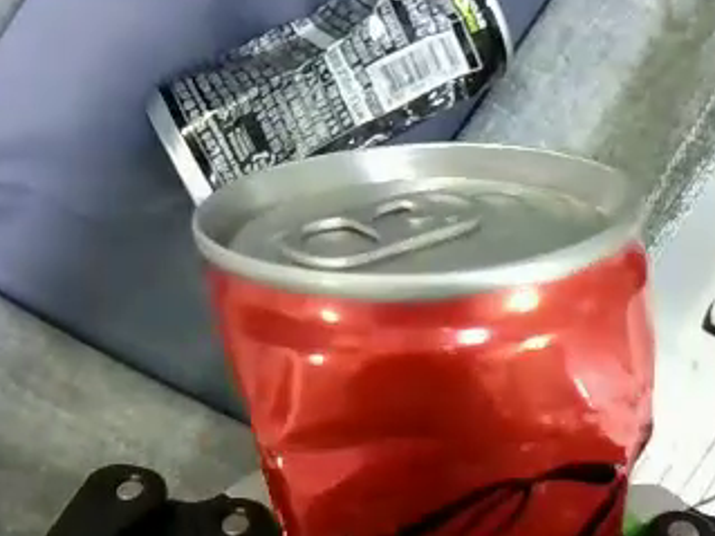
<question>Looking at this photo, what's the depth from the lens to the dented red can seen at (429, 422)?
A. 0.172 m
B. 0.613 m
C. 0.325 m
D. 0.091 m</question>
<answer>D. 0.091 m</answer>
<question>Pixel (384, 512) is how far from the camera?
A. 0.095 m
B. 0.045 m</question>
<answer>A. 0.095 m</answer>
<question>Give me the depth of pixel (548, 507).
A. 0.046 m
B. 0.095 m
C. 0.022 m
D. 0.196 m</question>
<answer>B. 0.095 m</answer>
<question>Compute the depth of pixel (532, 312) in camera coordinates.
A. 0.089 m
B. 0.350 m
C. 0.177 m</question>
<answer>A. 0.089 m</answer>
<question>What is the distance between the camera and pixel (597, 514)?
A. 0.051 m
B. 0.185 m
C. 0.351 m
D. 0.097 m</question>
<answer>D. 0.097 m</answer>
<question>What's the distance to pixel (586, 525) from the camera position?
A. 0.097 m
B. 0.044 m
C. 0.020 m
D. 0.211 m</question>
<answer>A. 0.097 m</answer>
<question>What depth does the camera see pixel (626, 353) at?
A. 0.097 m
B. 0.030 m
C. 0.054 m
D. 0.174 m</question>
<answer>A. 0.097 m</answer>
